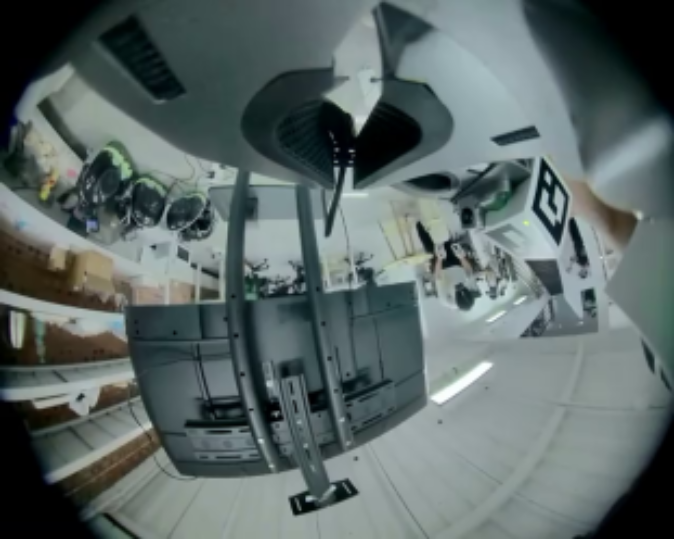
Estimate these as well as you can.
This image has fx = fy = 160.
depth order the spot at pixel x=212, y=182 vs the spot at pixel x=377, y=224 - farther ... spot at pixel x=377, y=224
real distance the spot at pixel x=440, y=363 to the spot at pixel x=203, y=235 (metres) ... 4.32
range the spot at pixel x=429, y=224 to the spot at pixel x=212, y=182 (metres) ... 2.10
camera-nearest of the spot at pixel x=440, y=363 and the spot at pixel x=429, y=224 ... spot at pixel x=429, y=224
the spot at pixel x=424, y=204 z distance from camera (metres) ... 1.64
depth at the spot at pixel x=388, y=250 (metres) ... 3.57
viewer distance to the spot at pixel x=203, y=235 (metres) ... 1.13
